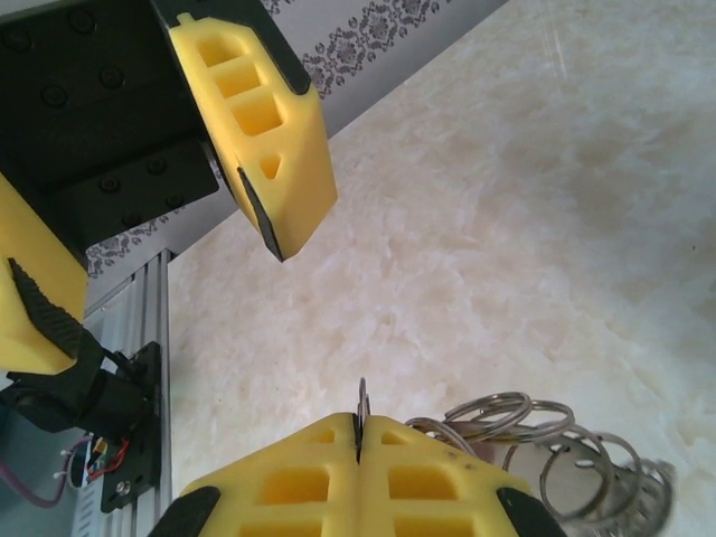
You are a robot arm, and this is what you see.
Question: Could you tell me how far apart pixel (x=622, y=435) and pixel (x=621, y=346) really are in inches?
Answer: 2.3 inches

Question: How far away does pixel (x=399, y=398) sit from the point where this was shot in inches?
Answer: 13.7 inches

Question: Depth of pixel (x=244, y=437) from the viewer in inches?
Answer: 16.0 inches

Question: Tell me if pixel (x=694, y=398) is farther away than pixel (x=533, y=192).
Answer: nope

Question: Please tell me the depth of pixel (x=621, y=346) as seen from the camera. Measure in inches.
Answer: 11.3 inches

